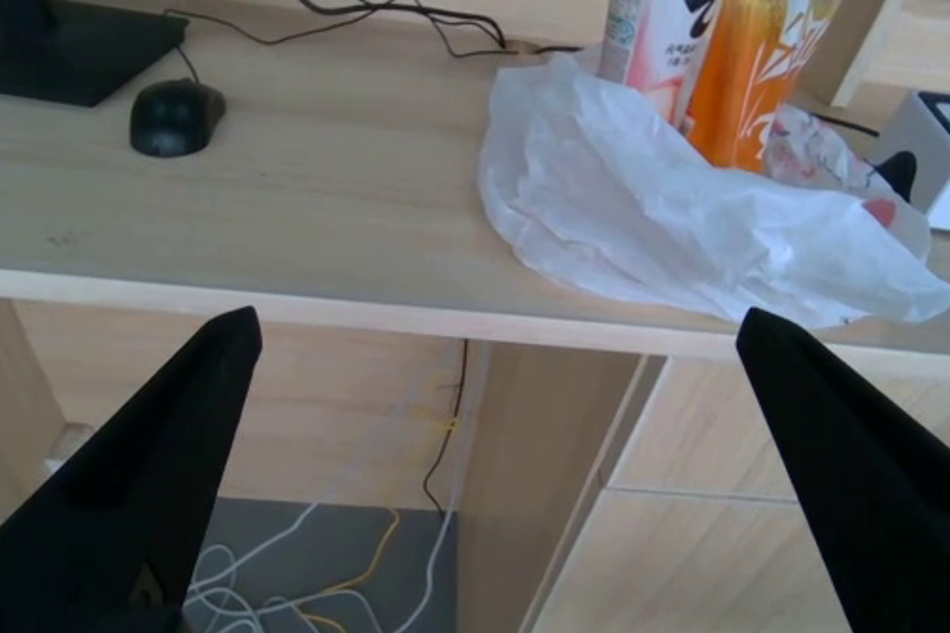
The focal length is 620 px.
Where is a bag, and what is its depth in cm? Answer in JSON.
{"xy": [644, 227], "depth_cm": 31.7}
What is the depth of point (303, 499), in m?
1.236
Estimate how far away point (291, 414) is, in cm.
105.9
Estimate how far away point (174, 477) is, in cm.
8.9
